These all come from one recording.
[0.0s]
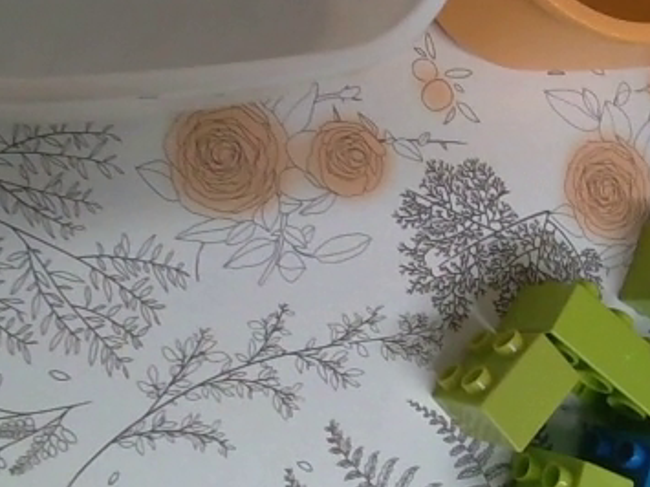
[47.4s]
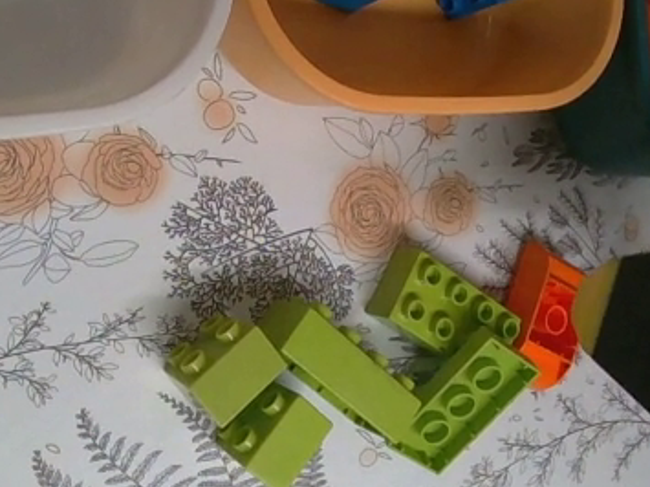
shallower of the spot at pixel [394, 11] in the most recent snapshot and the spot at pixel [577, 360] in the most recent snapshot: the spot at pixel [394, 11] in the most recent snapshot
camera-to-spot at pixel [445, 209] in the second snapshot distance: 12.8 in
